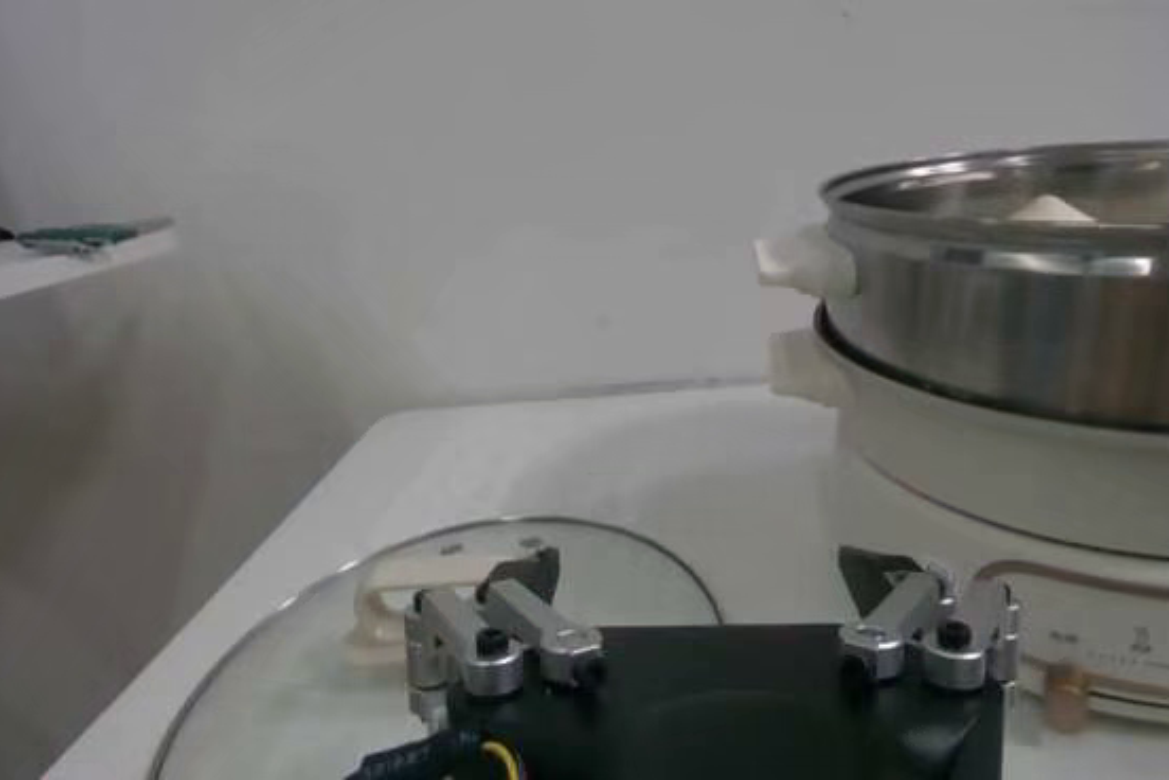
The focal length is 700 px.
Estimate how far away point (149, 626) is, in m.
0.826
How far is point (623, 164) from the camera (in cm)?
62.5
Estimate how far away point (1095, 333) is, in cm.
24.0
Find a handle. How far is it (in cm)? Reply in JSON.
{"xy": [807, 263], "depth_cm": 33.1}
